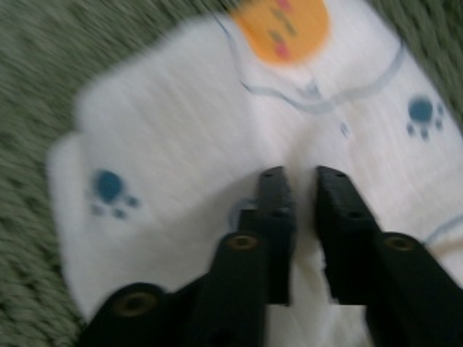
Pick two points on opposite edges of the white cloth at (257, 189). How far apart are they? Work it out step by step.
Real size ≈ 15.3 cm
Edges: (64, 268), (449, 111)
Size in the image = √((449 - 64)² + (268 - 111)²) = 416 px
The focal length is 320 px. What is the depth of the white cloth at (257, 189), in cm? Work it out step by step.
Depth = focal length · real size / size in the image = 320 · 15.3 / 416 = 11.8 cm
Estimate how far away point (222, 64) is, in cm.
11.8
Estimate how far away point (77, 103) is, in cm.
11.6
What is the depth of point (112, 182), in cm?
11.4
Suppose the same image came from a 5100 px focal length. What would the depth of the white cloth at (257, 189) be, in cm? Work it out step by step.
Depth = focal length · real size / size in the image = 5100 · 15.3 / 416 = 187.6 cm
